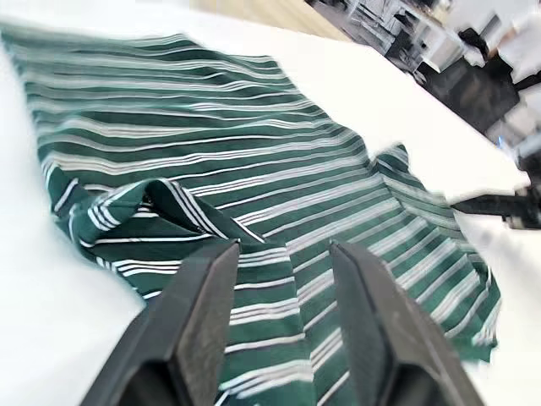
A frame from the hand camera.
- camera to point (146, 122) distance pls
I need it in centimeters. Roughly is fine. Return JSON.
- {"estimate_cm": 21}
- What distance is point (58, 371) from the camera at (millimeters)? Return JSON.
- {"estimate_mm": 113}
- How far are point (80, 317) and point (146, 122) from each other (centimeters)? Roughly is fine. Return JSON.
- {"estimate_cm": 15}
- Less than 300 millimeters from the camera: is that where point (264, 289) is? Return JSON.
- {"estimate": true}
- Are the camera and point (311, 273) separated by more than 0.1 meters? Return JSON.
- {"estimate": true}
